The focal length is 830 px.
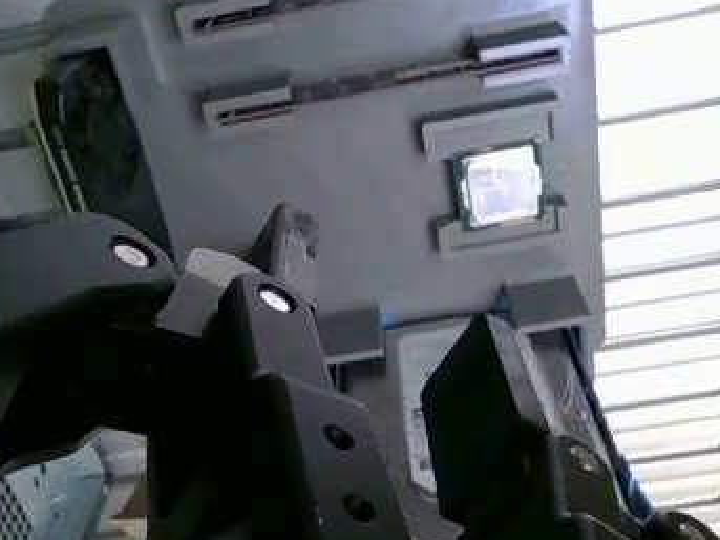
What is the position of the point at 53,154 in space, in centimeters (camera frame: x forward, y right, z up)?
(28.6, -10.5, 3.9)

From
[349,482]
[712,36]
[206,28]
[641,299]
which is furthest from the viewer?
[641,299]

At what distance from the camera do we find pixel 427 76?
0.346 metres

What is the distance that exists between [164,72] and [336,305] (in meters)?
0.130

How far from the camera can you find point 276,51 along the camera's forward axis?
1.120 ft

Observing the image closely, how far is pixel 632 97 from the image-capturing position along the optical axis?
1.181 feet

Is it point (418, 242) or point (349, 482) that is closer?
point (349, 482)

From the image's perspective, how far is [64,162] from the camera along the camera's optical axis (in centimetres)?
28.8

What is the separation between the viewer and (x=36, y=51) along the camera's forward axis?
0.348 meters

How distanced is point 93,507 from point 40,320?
372mm

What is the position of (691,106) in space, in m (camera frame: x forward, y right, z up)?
(0.363, 0.143, 0.070)

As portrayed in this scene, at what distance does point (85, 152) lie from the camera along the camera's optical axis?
29.4 cm

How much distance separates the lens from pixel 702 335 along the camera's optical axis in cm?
41.7

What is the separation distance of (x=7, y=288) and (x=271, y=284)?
3.9 centimetres

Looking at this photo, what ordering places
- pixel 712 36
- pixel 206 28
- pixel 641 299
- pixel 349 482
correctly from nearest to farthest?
pixel 349 482, pixel 206 28, pixel 712 36, pixel 641 299

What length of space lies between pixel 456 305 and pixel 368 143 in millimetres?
89

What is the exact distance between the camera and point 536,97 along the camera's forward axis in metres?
0.350

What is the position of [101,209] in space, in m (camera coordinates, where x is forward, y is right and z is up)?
(0.301, -0.094, 0.022)

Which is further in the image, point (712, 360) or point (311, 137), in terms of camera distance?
point (712, 360)

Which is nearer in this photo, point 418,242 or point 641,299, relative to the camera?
point 418,242

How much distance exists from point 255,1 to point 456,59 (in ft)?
0.274

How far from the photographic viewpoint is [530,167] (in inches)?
13.94
